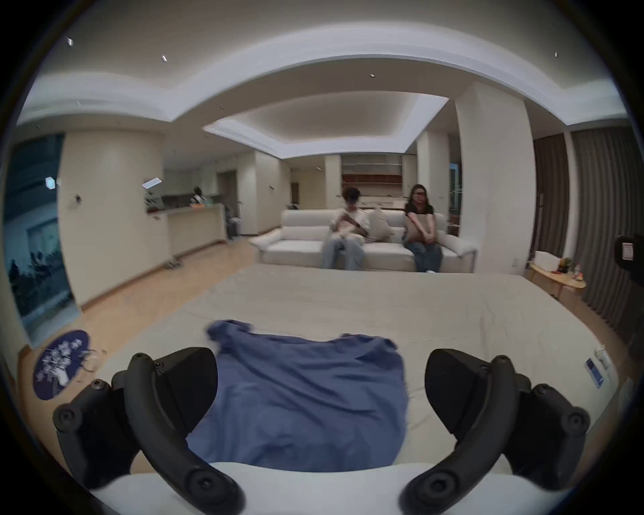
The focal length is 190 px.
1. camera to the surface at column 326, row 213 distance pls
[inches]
102.2 inches
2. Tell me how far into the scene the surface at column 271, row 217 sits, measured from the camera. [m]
5.589 metres
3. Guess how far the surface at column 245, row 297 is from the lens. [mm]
814 millimetres
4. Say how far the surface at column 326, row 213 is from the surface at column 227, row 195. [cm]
436.5 centimetres
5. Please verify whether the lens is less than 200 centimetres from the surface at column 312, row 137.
no
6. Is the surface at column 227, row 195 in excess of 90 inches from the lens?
yes
